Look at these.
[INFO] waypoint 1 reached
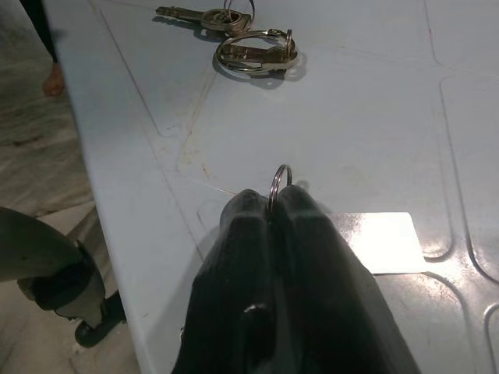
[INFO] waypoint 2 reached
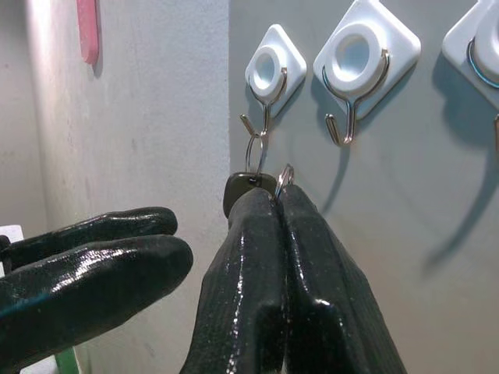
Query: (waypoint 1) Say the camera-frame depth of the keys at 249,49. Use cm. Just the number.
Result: 15.8
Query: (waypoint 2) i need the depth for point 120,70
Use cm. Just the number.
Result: 44.6
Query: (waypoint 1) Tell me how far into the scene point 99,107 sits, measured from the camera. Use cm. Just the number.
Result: 14.9
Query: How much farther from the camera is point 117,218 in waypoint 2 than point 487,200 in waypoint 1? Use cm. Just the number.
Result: 5.3
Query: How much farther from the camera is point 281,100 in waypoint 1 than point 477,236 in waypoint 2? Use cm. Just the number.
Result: 4.2
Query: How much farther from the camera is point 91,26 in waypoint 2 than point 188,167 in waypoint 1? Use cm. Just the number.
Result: 40.4
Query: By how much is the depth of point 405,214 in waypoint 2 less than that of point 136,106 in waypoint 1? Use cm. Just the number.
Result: 2.6
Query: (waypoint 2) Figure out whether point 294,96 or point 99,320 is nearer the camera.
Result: point 99,320
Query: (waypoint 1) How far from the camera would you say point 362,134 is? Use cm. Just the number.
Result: 13.2
